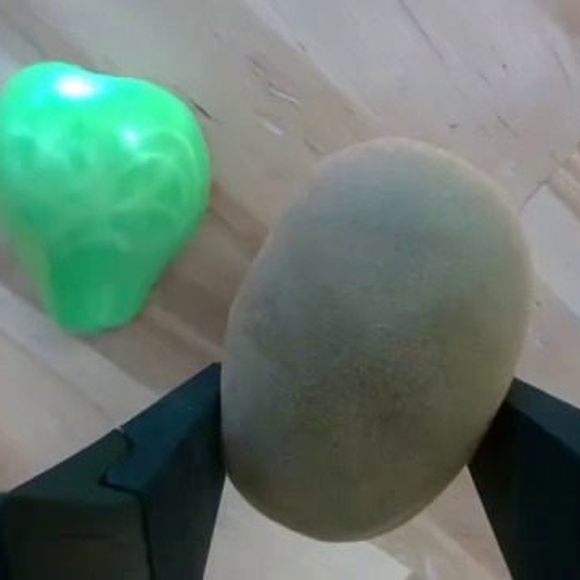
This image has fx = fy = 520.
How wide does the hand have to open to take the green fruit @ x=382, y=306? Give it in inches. approximately 1.8 in
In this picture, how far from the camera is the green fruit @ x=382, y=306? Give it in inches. approximately 3.1 in
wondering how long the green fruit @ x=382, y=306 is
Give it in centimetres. approximately 6.5 cm
